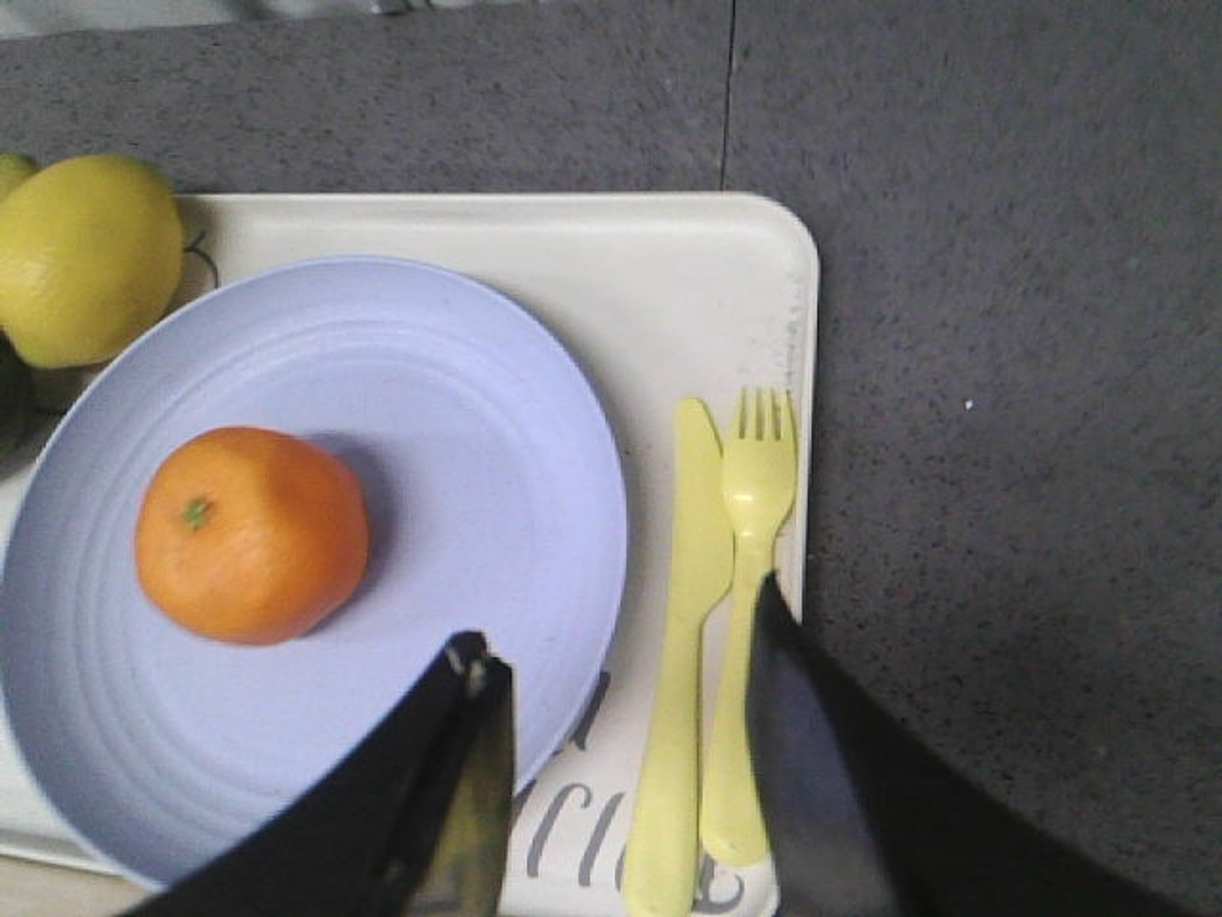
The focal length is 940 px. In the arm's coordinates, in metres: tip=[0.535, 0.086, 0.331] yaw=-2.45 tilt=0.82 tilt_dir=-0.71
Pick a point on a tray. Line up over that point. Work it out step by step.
Tray: at (676, 297)
Going straight down, the gripper lands at: (740, 807)
Error right in the picture ≈ -0.009 m
Error up in the picture ≈ 0.176 m
Picture right, in the arm's axes = (cos(yaw), sin(yaw)) = (cos(-2.45), sin(-2.45)) = (-0.770, -0.638)
Picture up, in the arm's axes = (-sin(yaw), cos(yaw)) = (0.638, -0.770)
Move = error right × picture right + error up × picture up = -0.009 × (-0.770, -0.638) + 0.176 × (0.638, -0.770) = (0.119, -0.130) m
Target = tip + move = (0.535, 0.086) + (0.119, -0.130) = (0.654, -0.044) m
Distance to move = √(0.119² + (-0.130)²) = 0.176 m
Lined up to begin with (within 0.02 m)? 0.176 ≥ 0.02, so no
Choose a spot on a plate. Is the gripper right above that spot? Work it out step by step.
Plate: at (163, 736)
Going straight down, the gripper lands at: (740, 807)
Error right in the picture ≈ -0.195 m
Error up in the picture ≈ 0.028 m
Picture right, in the arm's axes = (cos(yaw), sin(yaw)) = (cos(-2.45), sin(-2.45)) = (-0.770, -0.638)
Picture up, in the arm's axes = (-sin(yaw), cos(yaw)) = (0.638, -0.770)
Move = error right × picture right + error up × picture up = -0.195 × (-0.770, -0.638) + 0.028 × (0.638, -0.770) = (0.168, 0.103) m
Target = tip + move = (0.535, 0.086) + (0.168, 0.103) = (0.703, 0.189) m
Distance to move = √(0.168² + 0.103²) = 0.197 m
Lined up (within 0.02 m)? 0.197 ≥ 0.02, so no
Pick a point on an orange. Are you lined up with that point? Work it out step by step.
Orange: at (252, 526)
Going straight down, the gripper lands at: (740, 807)
Error right in the picture ≈ -0.131 m
Error up in the picture ≈ 0.075 m
Picture right, in the arm's axes = (cos(yaw), sin(yaw)) = (cos(-2.45), sin(-2.45)) = (-0.770, -0.638)
Picture up, in the arm's axes = (-sin(yaw), cos(yaw)) = (0.638, -0.770)
Move = error right × picture right + error up × picture up = -0.131 × (-0.770, -0.638) + 0.075 × (0.638, -0.770) = (0.149, 0.026) m
Target = tip + move = (0.535, 0.086) + (0.149, 0.026) = (0.684, 0.112) m
Distance to move = √(0.149² + 0.026²) = 0.151 m
Lined up (within 0.02 m)? 0.151 ≥ 0.02, so no
